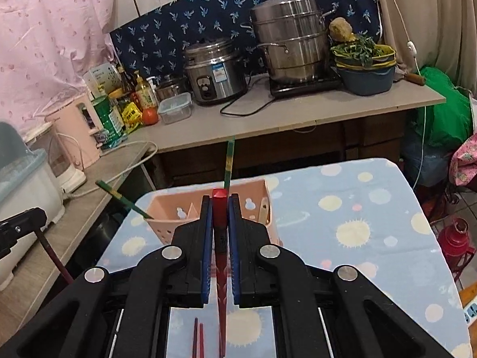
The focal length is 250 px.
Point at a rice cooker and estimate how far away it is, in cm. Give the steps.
Position in the image: (211, 63)
Opposite edges: (187, 76), (242, 65)
Size in pixels = √((242 - 187)² + (76 - 65)²) = 56 px
True size ≈ 24.2 cm
Distance from the camera = focal length · true size / size in pixels = 250 · 24.2 / 56 = 108.0 cm
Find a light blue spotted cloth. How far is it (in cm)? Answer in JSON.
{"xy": [355, 212], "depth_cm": 40.6}
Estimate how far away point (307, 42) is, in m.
0.81
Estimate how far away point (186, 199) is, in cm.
39.4
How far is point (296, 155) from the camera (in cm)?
89.5
